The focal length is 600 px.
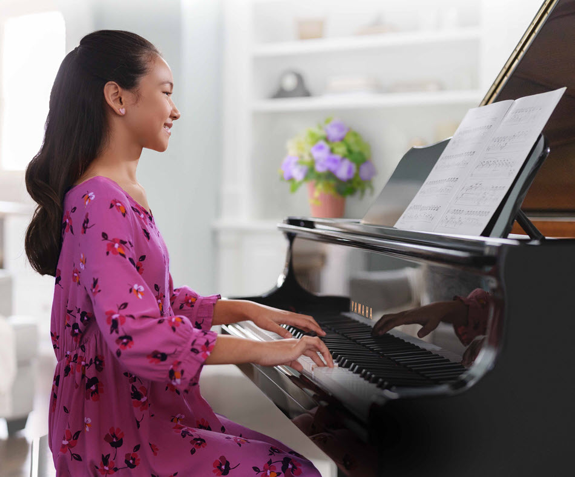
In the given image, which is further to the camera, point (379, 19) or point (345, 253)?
point (379, 19)

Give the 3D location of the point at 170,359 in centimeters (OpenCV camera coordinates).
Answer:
(-20, 20, 102)

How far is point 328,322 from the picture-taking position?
64.4 inches

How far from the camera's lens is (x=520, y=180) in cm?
126

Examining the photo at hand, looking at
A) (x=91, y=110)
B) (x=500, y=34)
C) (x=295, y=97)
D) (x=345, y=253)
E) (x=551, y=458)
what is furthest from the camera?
(x=295, y=97)

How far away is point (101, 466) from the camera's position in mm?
1136

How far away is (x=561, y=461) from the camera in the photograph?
103 cm

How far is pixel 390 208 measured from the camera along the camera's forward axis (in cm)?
188

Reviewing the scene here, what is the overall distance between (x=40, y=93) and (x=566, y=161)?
117 inches

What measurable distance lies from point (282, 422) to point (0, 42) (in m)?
2.65

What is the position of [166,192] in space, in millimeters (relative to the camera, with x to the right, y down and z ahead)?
(-780, -297, 3906)

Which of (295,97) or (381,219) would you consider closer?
(381,219)

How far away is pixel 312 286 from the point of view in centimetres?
179

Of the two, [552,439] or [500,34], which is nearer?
[552,439]

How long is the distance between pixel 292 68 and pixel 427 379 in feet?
12.4

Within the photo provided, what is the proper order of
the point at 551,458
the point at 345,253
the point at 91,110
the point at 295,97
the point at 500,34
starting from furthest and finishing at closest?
the point at 295,97 → the point at 500,34 → the point at 345,253 → the point at 91,110 → the point at 551,458

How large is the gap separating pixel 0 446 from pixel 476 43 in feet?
11.9

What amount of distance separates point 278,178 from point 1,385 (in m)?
2.45

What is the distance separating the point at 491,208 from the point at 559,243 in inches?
9.3

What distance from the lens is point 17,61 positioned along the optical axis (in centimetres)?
354

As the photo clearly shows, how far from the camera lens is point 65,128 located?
4.01 ft

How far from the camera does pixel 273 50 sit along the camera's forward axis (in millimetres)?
4398

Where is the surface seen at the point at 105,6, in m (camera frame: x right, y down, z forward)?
(-1.17, -1.49, 3.88)
